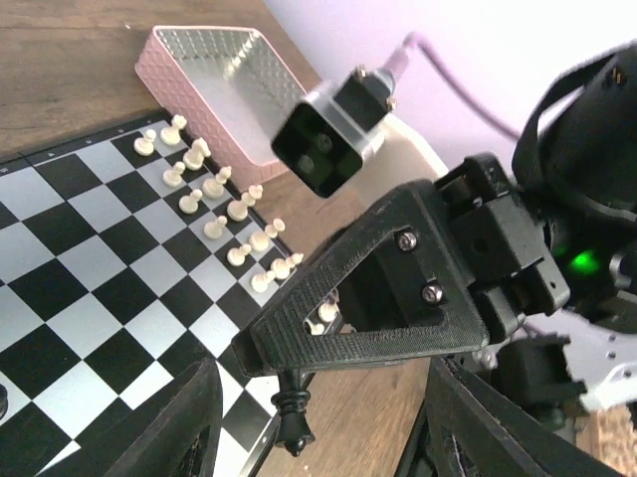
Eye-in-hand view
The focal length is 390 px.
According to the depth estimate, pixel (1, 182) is 254 mm from the camera.
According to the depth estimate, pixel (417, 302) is 145 mm from the camera.
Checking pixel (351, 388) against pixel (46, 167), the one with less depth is pixel (46, 167).
